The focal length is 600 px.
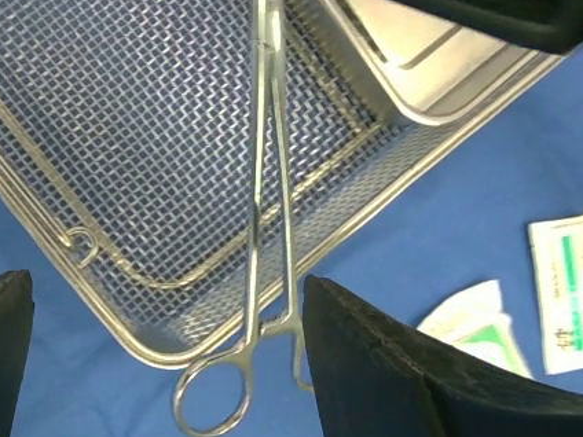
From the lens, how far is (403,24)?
36.4 centimetres

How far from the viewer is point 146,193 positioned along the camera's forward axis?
31.6 centimetres

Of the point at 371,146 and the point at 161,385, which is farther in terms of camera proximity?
the point at 371,146

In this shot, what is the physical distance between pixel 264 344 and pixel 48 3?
0.727 ft

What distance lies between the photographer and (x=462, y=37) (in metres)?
0.377

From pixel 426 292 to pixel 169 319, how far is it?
153 mm

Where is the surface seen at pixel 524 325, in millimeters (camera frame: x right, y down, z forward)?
(137, 64, 389)

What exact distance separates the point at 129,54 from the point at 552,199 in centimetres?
26.9

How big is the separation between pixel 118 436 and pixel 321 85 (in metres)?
0.226

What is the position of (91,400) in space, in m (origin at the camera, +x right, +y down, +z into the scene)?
(-0.107, 0.098, 0.304)

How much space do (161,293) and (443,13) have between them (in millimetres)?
246

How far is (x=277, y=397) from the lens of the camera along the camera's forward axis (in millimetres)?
338

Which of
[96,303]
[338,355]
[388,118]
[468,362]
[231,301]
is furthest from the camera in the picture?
[388,118]

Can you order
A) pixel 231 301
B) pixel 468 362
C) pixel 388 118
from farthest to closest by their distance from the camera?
pixel 388 118
pixel 231 301
pixel 468 362

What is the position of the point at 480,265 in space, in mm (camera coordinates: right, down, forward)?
(109, 28, 381)

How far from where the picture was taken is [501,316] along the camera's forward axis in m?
0.382

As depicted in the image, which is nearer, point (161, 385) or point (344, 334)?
point (344, 334)

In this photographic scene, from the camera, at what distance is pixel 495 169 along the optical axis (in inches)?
15.18

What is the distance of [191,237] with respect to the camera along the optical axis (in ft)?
1.063

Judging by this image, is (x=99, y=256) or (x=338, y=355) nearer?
(x=338, y=355)

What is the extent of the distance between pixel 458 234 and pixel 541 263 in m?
0.055

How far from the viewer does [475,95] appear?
12.89 inches

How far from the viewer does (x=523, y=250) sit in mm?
390
